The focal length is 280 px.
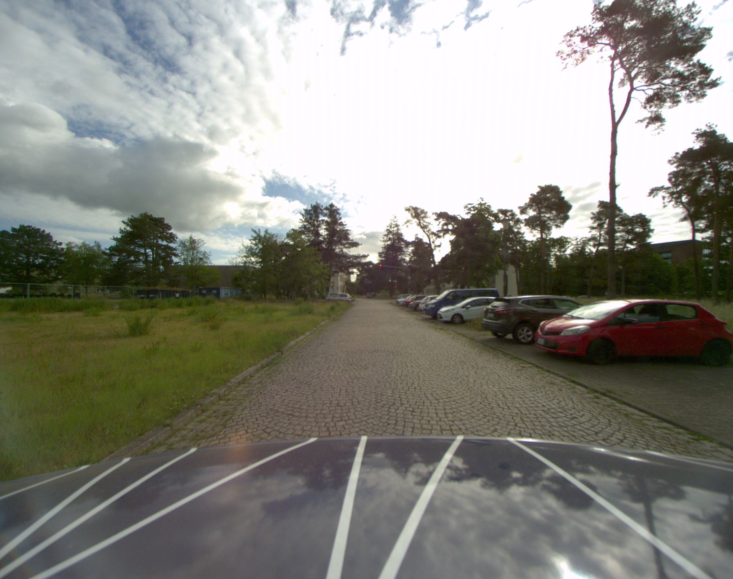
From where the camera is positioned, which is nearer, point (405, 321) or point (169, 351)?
point (169, 351)

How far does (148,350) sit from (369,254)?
56942 mm

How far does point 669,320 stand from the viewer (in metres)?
6.43

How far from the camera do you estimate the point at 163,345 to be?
8.32 metres

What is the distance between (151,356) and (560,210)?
1827 inches

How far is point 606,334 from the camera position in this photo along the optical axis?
6.41 meters

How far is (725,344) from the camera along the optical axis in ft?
20.7

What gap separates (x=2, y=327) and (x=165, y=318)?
579cm

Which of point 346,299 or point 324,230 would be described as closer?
point 346,299

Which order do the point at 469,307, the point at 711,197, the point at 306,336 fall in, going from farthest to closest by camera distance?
the point at 711,197, the point at 469,307, the point at 306,336

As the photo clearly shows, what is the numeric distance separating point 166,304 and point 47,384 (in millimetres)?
17912

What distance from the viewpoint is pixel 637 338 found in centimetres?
637

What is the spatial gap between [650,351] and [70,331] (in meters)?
18.4

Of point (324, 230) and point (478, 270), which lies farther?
point (324, 230)

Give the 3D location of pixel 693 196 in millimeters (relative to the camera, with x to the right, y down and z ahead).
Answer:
(41149, -11660, 36296)

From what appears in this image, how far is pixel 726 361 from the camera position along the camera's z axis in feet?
20.5

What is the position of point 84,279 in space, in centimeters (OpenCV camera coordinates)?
(-6166, -203, 6166)

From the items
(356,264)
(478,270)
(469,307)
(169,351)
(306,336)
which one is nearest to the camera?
(169,351)

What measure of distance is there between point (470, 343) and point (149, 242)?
7057cm

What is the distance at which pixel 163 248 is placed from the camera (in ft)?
206

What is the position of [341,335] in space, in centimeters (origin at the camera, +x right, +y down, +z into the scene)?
(-101, 184, 1118)

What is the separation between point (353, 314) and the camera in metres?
21.3

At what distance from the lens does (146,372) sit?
5611 mm
